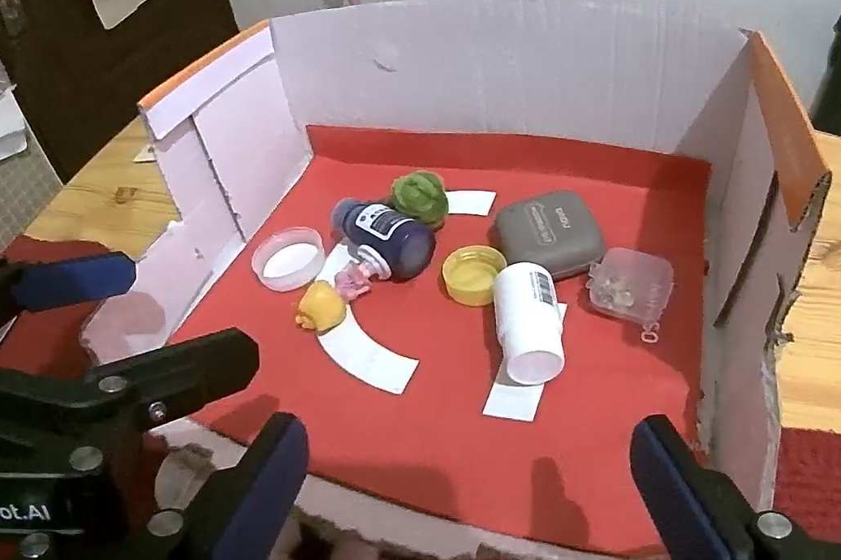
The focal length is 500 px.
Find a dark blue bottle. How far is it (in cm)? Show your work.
Pixel: (395, 244)
Endpoints: (367, 265), (394, 210)
Size in pixels = √((394 − 367)² + (265 − 210)²) = 61 px
Physical size ≈ 3.0 cm
Distance = focal length × physical size / size in pixels = 500 × 3.0 / 61 = 24.6 cm
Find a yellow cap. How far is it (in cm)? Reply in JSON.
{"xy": [472, 270], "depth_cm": 23.6}
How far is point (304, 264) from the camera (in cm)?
25.4
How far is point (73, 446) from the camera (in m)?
0.068
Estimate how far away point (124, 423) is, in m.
0.081
